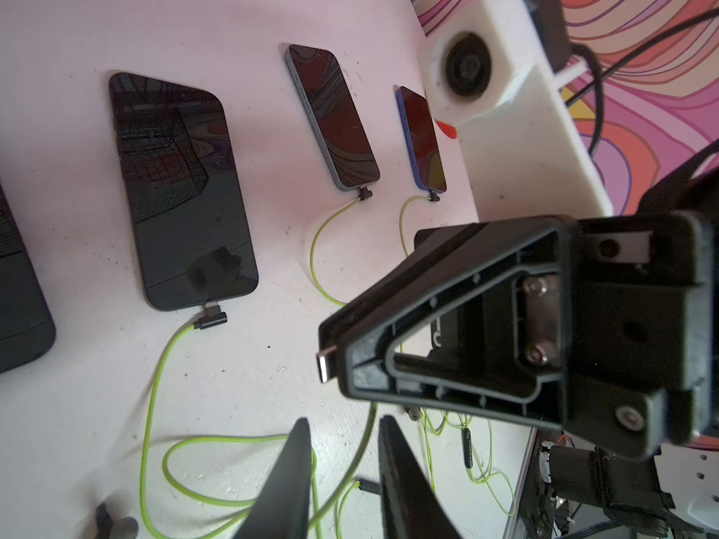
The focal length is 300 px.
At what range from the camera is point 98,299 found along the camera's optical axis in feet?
0.518

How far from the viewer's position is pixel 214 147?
0.219 metres

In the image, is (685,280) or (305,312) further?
(305,312)

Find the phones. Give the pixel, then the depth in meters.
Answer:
[185, 196], 0.197 meters

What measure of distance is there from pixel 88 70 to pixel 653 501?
0.622 metres

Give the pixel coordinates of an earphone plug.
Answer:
(322, 364)

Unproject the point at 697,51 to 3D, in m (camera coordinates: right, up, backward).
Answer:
(0.464, 0.282, -0.437)

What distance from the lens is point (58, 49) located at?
170 mm

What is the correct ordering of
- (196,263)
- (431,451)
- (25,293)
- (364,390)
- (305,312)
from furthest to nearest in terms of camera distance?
1. (431,451)
2. (305,312)
3. (196,263)
4. (25,293)
5. (364,390)

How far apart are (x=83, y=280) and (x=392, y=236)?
27.3 cm

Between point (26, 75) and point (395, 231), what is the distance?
0.310 m

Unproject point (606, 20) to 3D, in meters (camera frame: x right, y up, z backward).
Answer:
(0.374, 0.355, -0.474)

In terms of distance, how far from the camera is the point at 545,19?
0.104 meters

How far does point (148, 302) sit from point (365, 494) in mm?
214

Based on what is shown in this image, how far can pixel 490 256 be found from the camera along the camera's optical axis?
0.093 metres

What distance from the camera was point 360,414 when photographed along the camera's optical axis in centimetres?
26.2

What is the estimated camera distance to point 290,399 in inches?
8.71

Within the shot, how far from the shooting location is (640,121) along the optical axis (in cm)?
49.2
